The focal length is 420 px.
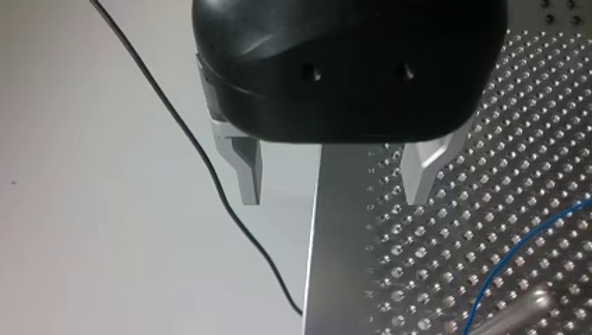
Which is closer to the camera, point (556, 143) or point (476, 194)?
point (476, 194)

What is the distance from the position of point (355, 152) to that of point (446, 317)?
17.0 centimetres

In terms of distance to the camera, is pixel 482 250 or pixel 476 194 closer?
pixel 482 250

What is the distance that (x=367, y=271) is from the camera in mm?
356

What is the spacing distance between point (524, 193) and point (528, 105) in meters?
0.110

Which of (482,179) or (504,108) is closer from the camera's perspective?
(482,179)

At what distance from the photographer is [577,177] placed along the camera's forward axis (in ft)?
1.304

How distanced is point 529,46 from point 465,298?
31.5 centimetres

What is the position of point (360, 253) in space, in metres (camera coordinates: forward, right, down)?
(0.365, 0.052, 0.063)

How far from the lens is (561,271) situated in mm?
352

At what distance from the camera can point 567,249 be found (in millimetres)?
362

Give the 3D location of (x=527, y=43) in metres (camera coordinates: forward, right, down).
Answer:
(0.492, 0.262, -0.158)

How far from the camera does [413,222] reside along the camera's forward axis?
37.8cm

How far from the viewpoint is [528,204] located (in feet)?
1.260

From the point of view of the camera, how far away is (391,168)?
40.7 centimetres

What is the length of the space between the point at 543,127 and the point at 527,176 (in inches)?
2.60

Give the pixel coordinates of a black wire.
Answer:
(210, 168)

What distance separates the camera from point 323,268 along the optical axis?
35.8 cm
